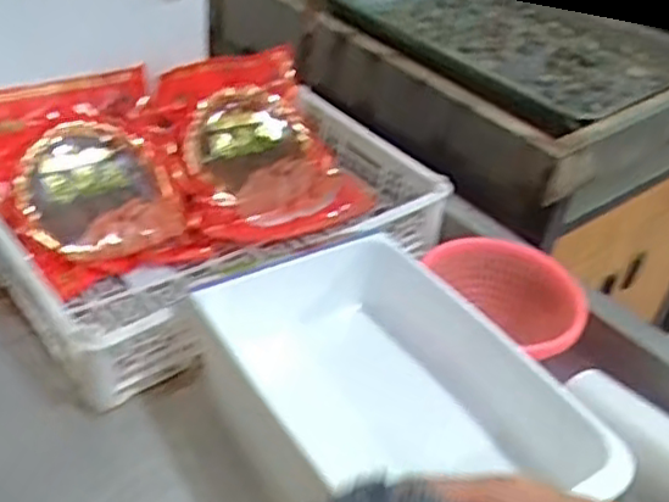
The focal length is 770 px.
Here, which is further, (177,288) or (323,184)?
(323,184)

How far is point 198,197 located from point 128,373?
26.3cm

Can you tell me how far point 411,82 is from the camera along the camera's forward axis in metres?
1.078

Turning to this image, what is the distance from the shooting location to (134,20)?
3.013 ft

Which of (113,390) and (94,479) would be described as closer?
(94,479)

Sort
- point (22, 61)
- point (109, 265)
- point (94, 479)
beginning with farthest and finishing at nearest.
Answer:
point (22, 61)
point (109, 265)
point (94, 479)

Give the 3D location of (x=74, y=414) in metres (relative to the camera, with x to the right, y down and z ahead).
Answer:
(-0.231, 0.146, 0.675)

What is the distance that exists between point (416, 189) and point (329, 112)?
15.4 cm

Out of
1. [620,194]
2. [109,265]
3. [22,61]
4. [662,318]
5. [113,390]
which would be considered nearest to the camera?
[113,390]

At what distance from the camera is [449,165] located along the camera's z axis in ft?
3.674

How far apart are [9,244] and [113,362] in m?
0.172

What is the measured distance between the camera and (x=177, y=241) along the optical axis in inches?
33.51

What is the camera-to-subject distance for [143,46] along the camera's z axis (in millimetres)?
959

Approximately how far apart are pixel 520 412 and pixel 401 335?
0.131 meters

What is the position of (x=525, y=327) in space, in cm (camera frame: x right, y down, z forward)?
(20.7, 8.3, 84.9)

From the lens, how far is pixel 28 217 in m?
0.794

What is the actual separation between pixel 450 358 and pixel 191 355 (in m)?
0.242

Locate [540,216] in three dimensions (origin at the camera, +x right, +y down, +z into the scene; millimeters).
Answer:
(286, -48, 1088)

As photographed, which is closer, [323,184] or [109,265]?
[109,265]

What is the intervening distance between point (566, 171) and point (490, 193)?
13.4 cm

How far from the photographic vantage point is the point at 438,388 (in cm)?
70.1

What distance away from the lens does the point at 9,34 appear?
3.032 feet

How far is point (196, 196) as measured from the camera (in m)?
0.891
